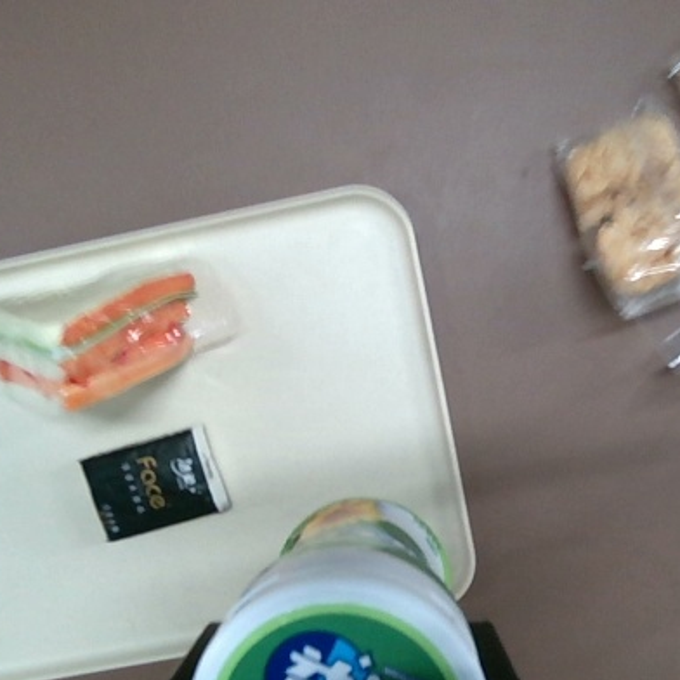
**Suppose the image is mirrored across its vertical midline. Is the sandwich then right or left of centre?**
right

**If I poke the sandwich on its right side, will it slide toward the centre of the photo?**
no

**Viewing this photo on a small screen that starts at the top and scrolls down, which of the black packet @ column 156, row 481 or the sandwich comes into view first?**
the sandwich

